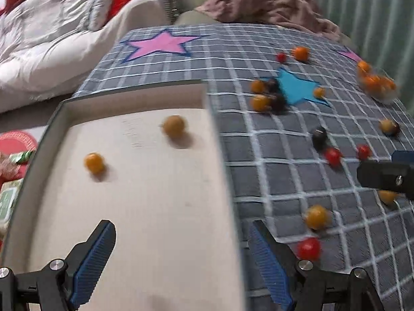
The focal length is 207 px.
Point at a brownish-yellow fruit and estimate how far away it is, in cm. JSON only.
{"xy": [173, 126], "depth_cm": 21.7}
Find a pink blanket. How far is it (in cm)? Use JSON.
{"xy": [273, 5], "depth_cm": 68.6}
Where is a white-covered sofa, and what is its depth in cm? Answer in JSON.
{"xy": [45, 49], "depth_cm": 92.4}
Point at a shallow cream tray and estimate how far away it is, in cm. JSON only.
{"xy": [64, 112], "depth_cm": 25.7}
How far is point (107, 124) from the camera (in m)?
0.260
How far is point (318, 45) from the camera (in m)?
0.429
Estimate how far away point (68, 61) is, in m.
0.898
